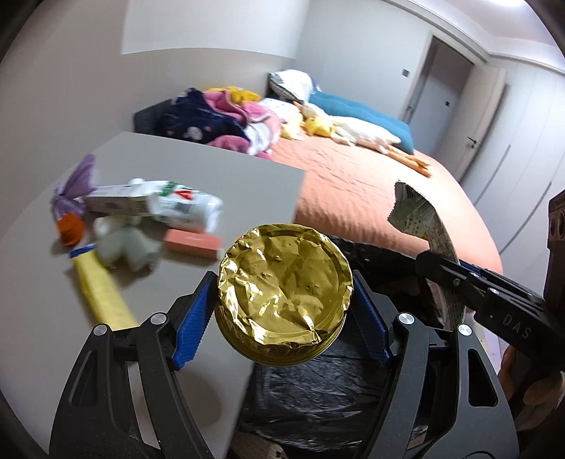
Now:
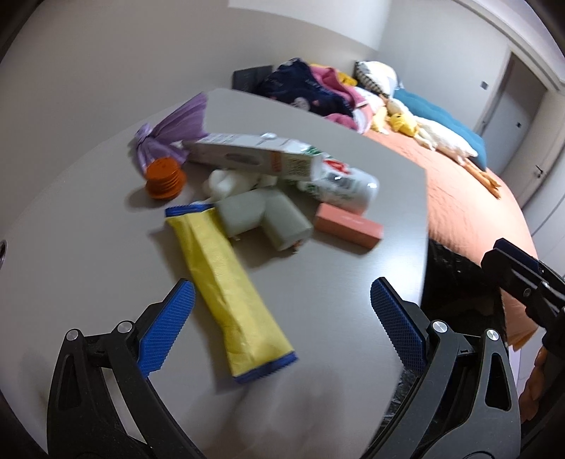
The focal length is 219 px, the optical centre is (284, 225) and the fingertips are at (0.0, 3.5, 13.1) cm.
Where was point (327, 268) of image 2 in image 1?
[178, 279]
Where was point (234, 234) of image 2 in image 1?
[108, 264]
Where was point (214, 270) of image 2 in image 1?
[93, 291]
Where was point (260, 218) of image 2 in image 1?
[120, 250]
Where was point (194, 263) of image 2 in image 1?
[85, 288]
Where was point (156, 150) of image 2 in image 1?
[66, 206]
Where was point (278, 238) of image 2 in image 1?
[131, 263]
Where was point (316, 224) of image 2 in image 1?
[167, 246]
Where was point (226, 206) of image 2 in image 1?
[100, 245]
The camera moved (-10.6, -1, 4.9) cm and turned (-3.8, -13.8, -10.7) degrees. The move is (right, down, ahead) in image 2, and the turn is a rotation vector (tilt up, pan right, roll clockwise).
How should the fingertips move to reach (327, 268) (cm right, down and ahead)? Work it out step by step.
Same point in image 1: (178, 279)
Lens distortion: too large to triangulate
Depth ≈ 18.3 cm
Right of the camera = (x - centre x) × depth / focal length = (327 - 284) × 18.3 / 219 = 3.6 cm
Down from the camera = (y - centre y) × depth / focal length = (268 - 225) × 18.3 / 219 = 3.6 cm
From the fingertips = (right, down, depth) - fingertips = (3.6, 3.6, 18.3) - (0.0, 3.5, 13.1) = (3.6, 0.1, 5.2) cm
If I closed now, would that point be between the fingertips? no
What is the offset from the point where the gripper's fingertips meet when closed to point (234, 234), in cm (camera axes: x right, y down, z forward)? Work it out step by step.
Same point in image 1: (108, 264)
Lens distortion: too large to triangulate
Depth ≈ 16.7 cm
Right of the camera = (x - centre x) × depth / focal length = (234 - 284) × 16.7 / 219 = -3.8 cm
Down from the camera = (y - centre y) × depth / focal length = (234 - 225) × 16.7 / 219 = 0.7 cm
From the fingertips = (right, down, depth) - fingertips = (-3.8, 0.7, 16.7) - (0.0, 3.5, 13.1) = (-3.8, -2.8, 3.6) cm
If I closed now, would that point be between the fingertips? no
